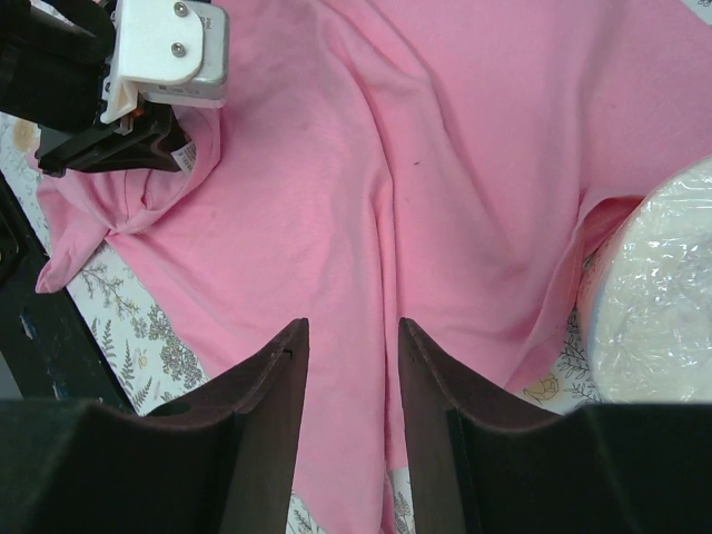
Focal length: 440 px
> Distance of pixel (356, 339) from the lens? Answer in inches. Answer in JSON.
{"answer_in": 11.0}
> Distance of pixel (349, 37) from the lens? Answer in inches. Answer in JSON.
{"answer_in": 10.9}
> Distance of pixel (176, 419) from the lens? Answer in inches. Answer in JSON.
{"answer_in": 2.5}
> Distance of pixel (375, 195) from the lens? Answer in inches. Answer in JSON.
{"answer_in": 10.7}
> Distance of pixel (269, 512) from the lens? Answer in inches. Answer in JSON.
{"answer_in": 3.4}
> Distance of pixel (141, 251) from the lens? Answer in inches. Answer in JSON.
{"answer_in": 14.6}
